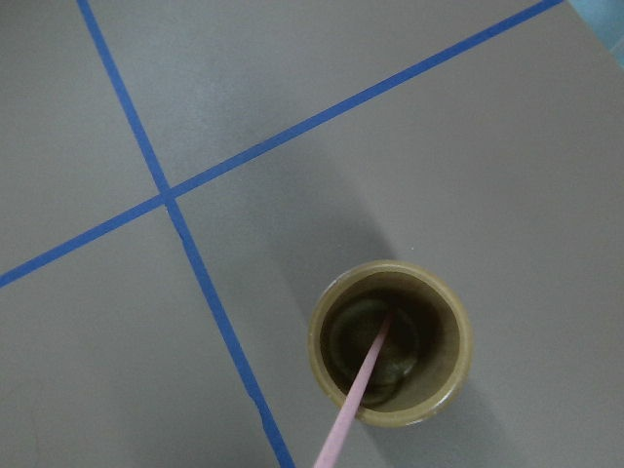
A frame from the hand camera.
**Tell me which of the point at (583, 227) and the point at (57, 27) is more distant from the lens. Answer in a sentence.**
Of the two, the point at (583, 227) and the point at (57, 27), the farther is the point at (57, 27).

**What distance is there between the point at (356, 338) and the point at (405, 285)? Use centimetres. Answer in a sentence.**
The point at (356, 338) and the point at (405, 285) sit about 9 centimetres from each other.

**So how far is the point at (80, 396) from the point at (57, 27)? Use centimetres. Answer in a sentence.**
The vector from the point at (80, 396) to the point at (57, 27) has a length of 35 centimetres.

